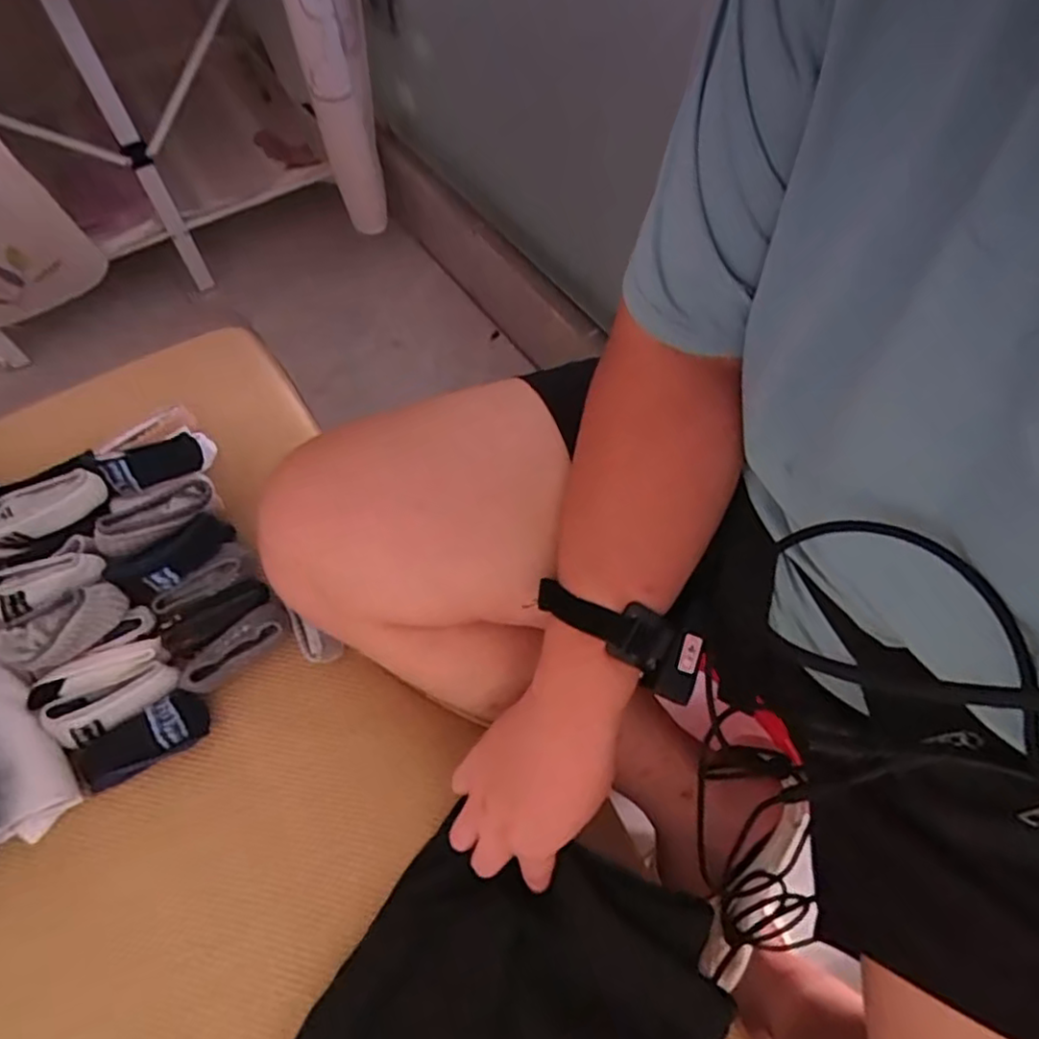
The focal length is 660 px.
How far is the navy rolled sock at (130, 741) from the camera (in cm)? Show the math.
Edges: (77, 780), (208, 704)
True span ≈ 11.5 cm
Span in pixels = √((208 − 77)² + (780 − 704)²) = 151 px
Depth = focal length × true span / span in pixels = 660 × 11.5 / 151 = 50.3 cm
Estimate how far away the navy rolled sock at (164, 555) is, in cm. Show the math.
Edges: (119, 588), (233, 527)
True span ≈ 10.4 cm
Span in pixels = √((233 − 119)² + (588 − 527)²) = 129 px
Depth = focal length × true span / span in pixels = 660 × 10.4 / 129 = 53.2 cm
